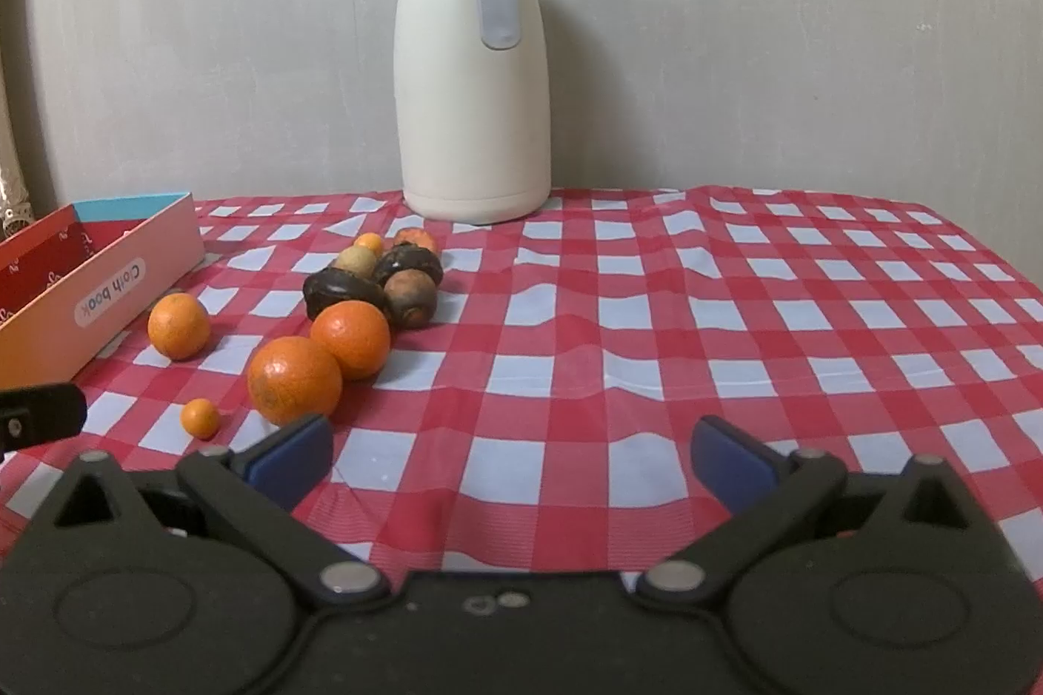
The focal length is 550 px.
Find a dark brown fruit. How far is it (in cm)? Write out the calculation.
Position in the image: (411, 291)
Edge pixels: (406, 269), (418, 327)
Size in the image = sqrt((418 - 406)**2 + (327 - 269)**2) = 59 px
Actual size ~ 3.3 cm
Depth = focal length * actual size / size in the image = 550 * 3.3 / 59 = 30.8 cm
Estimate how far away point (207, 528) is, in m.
0.073
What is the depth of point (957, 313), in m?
0.287
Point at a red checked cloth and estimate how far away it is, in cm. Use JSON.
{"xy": [522, 432], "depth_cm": 23.1}
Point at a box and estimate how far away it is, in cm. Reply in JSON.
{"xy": [53, 265], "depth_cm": 37.9}
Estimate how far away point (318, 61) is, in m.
0.534
